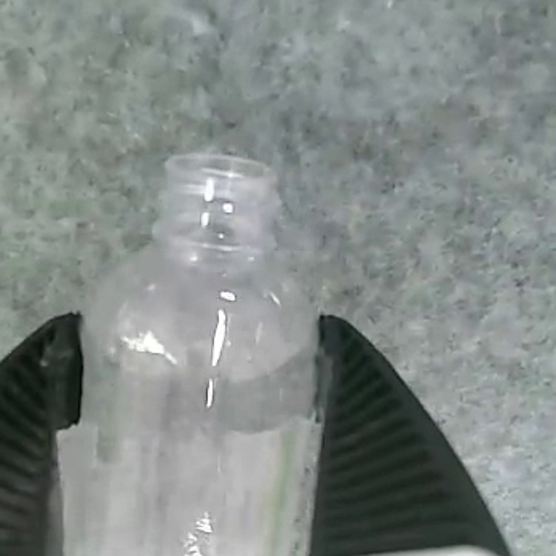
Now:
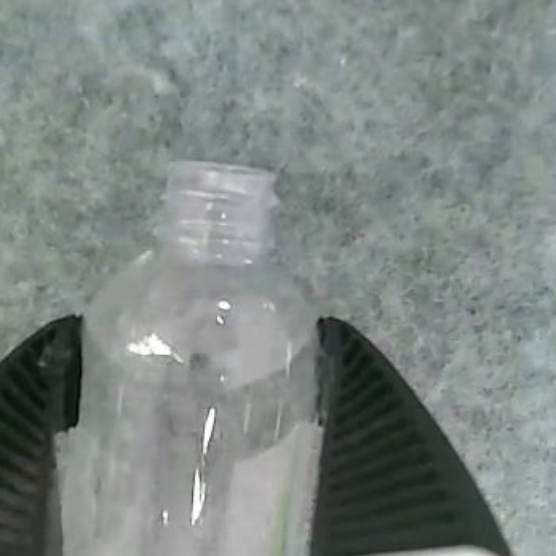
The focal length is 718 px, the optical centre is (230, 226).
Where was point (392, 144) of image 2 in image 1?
[438, 91]
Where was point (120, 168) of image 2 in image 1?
[159, 110]
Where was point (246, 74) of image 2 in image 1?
[288, 16]
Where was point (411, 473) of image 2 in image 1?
on the gripper
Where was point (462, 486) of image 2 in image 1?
on the gripper
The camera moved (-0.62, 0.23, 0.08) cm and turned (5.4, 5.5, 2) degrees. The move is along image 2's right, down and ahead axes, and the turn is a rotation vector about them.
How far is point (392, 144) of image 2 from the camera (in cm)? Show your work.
Match in image 1: (438, 91)
Lens distortion: small
Without the rotation = (438, 91) rotated by (-5.4, -5.5, -2) degrees = (359, 157)
Shift in x = 359 − 392 = -33 px
Pixels from centre = 359 − 230 = 129 px
Depth = (focal length × move right − pixels from centre × move ahead) ÷ shift = (718 × (-0.62) − 129 × 0.08) ÷ (-33) = (-445.16 − 10.32) ÷ (-33) = -455.48 ÷ (-33) = 13.8 cm
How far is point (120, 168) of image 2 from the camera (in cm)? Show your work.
Match in image 1: (159, 110)
Lens distortion: small
Without the rotation = (159, 110) rotated by (-5.4, -5.5, -2) degrees = (87, 181)
Shift in x = 87 − 120 = -33 px
Pixels from centre = 87 − 230 = -143 px
Depth = (focal length × move right − pixels from centre × move ahead) ÷ shift = (718 × (-0.62) − (-143) × 0.08) ÷ (-33) = (-445.16 − (-11.44)) ÷ (-33) = -433.72 ÷ (-33) = 13.1 cm
